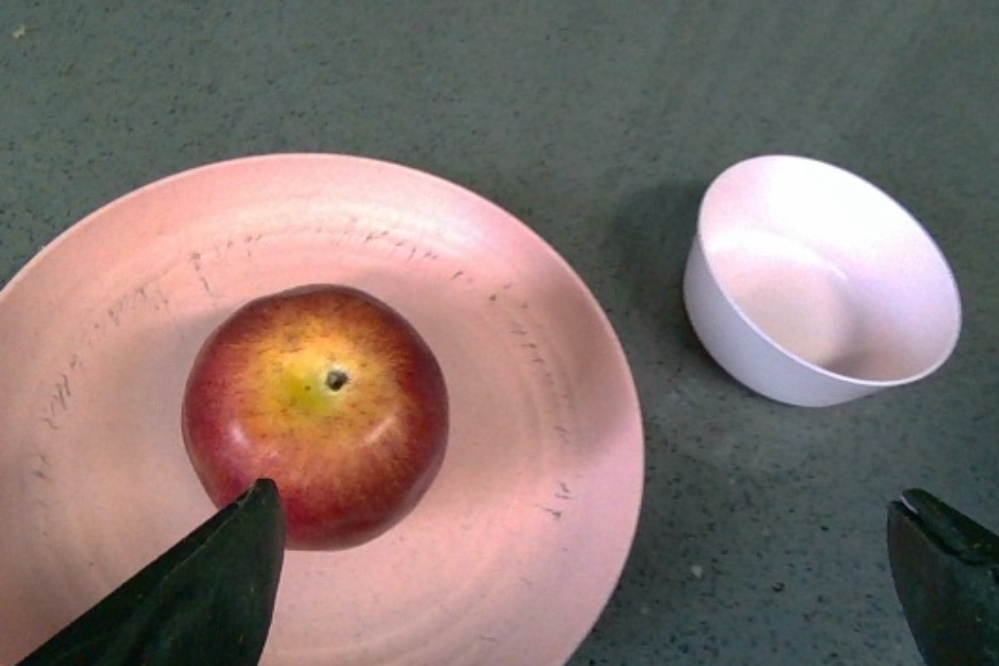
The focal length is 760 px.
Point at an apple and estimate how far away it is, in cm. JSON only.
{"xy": [315, 394], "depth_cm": 19.9}
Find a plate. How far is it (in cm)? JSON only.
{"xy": [411, 636], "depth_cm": 23.7}
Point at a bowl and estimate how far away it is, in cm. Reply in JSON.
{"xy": [820, 294], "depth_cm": 35.8}
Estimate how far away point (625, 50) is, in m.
0.438
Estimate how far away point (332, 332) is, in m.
0.206
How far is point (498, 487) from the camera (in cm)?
27.1
